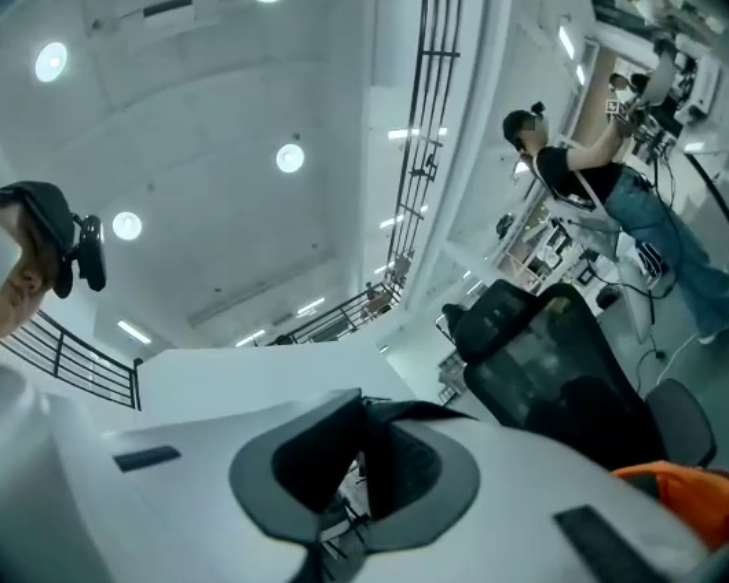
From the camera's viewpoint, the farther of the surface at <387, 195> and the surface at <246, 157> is the surface at <387, 195>.
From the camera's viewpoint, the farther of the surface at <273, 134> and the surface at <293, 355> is the surface at <273, 134>.
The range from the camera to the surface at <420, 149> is 10.0ft.
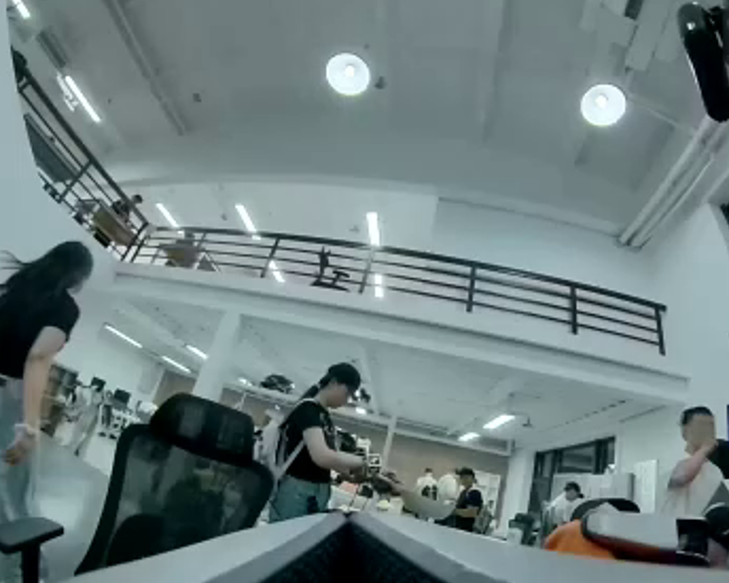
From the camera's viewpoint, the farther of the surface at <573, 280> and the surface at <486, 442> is the surface at <486, 442>.
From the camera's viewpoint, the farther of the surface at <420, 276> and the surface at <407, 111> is the surface at <407, 111>.
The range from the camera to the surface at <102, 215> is 12.8ft.
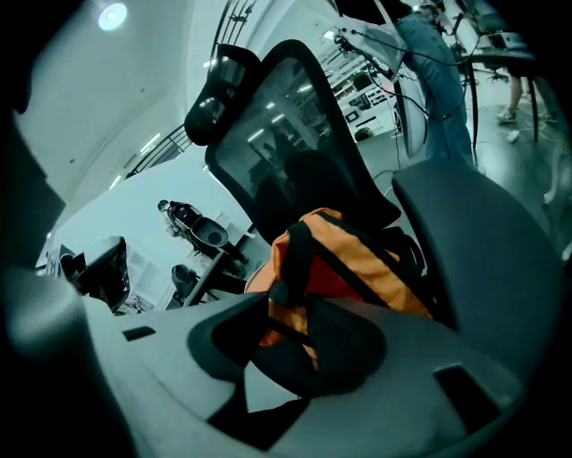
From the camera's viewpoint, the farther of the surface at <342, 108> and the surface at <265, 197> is the surface at <342, 108>.
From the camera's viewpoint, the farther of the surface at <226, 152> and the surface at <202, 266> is the surface at <202, 266>.
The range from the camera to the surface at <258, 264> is 5.5ft.
